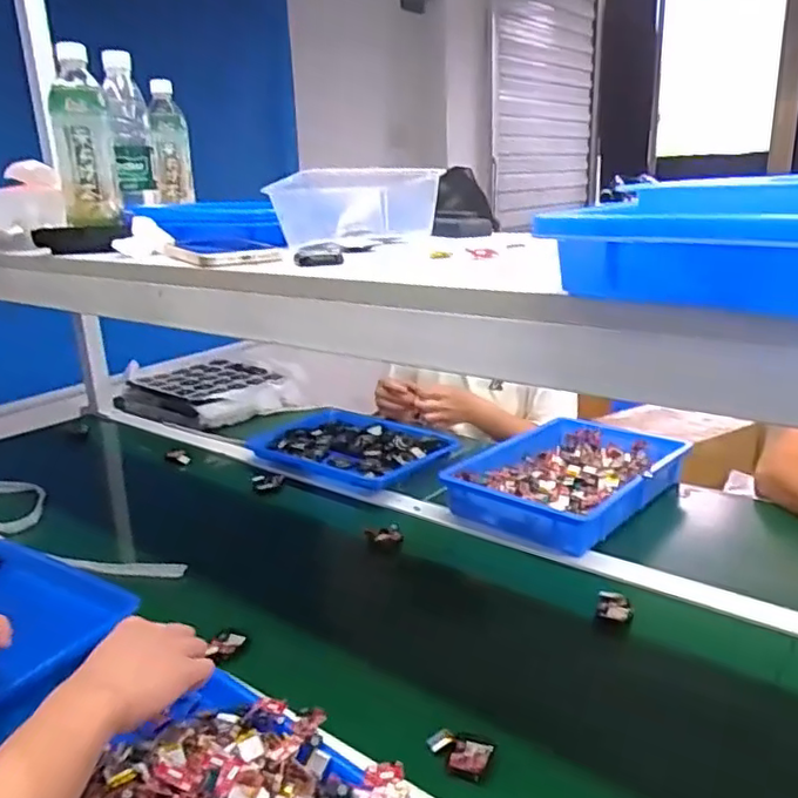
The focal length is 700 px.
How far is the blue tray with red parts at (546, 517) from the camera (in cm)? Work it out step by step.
Opposite edges: (440, 480), (690, 447)
Actual span: about 40.4 cm
Apparent span = sqrt((690 - 440)^2 + (480 - 447)^2) = 252 px
Depth = focal length * actual span / apparent span = 700 * 40.4 / 252 = 112.2 cm
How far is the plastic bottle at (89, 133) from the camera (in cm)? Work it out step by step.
Opposite edges: (67, 41), (93, 226)
Actual span: about 21.6 cm
Apparent span = sqrt((93 - 67)^2 + (226 - 41)^2) = 187 px
Depth = focal length * actual span / apparent span = 700 * 21.6 / 187 = 80.9 cm
